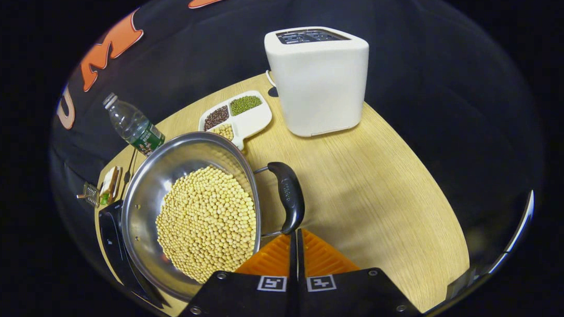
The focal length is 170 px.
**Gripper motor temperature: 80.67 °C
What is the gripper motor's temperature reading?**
80.67 °C

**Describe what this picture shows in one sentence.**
A gripper is over a wooden table holding a metal pot of pale yellow beans, a divided white dish, a plastic bottle and a white appliance.

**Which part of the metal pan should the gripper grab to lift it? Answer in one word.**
Handle

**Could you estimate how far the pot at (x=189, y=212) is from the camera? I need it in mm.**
221 millimeters

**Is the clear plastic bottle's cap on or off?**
The cap is on

